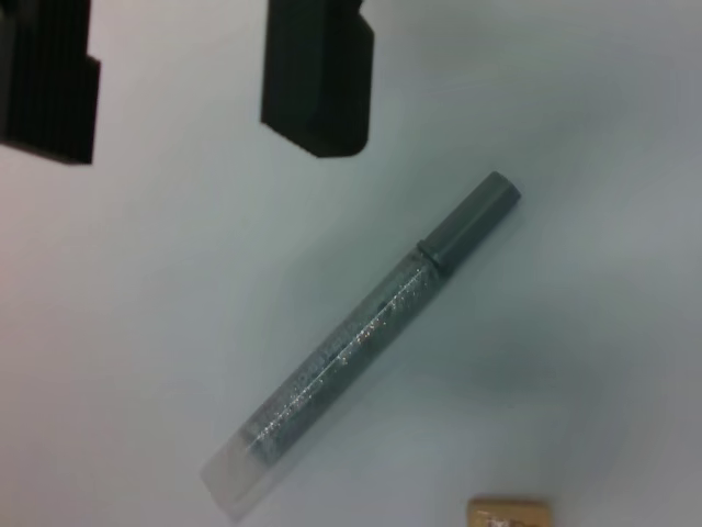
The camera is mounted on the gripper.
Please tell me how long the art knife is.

Estimated 13.3 centimetres.

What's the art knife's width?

Looks like 1.4 centimetres.

